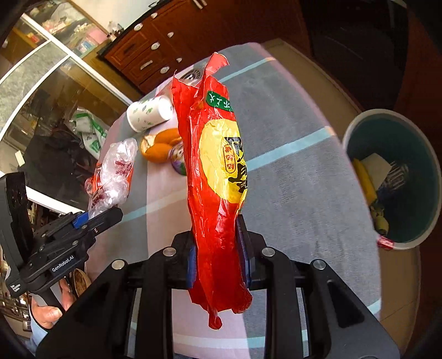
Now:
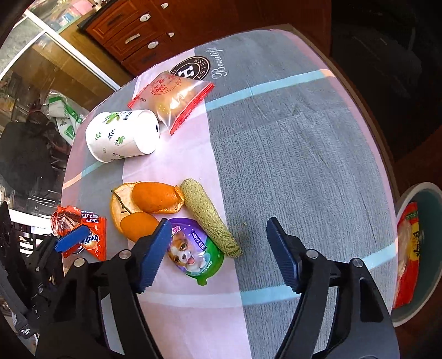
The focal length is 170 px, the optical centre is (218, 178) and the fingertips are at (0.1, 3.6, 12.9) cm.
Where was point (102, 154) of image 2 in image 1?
[137, 123]
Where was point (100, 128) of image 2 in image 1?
[136, 106]
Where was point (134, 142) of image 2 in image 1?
[158, 111]
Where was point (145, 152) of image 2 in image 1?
[164, 118]
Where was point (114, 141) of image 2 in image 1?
[146, 112]
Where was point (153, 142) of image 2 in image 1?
[169, 113]
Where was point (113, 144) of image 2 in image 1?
[144, 114]
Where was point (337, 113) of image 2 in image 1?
[270, 75]
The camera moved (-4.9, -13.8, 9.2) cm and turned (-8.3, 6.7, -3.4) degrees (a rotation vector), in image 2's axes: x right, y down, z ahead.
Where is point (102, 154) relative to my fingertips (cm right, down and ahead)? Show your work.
In image 1: (137, 123)
Lens distortion: too large to triangulate
Estimated depth ≈ 17.8 cm
Right of the camera ≈ -14.7 cm
Down from the camera ≈ -3.0 cm
Offset = (right, down, depth) - fingertips = (-14.7, -3.0, 17.8) - (0.1, 3.6, 12.9) = (-14.8, -6.6, 4.9) cm
Between the fingers? no
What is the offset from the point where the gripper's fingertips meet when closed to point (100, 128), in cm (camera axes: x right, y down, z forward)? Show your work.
In image 1: (136, 106)
Lens distortion: too large to triangulate
Estimated depth ≈ 16.0 cm
Right of the camera ≈ -14.1 cm
Down from the camera ≈ -5.9 cm
Offset = (right, down, depth) - fingertips = (-14.1, -5.9, 16.0) - (0.1, 3.6, 12.9) = (-14.2, -9.5, 3.1) cm
Between the fingers? no
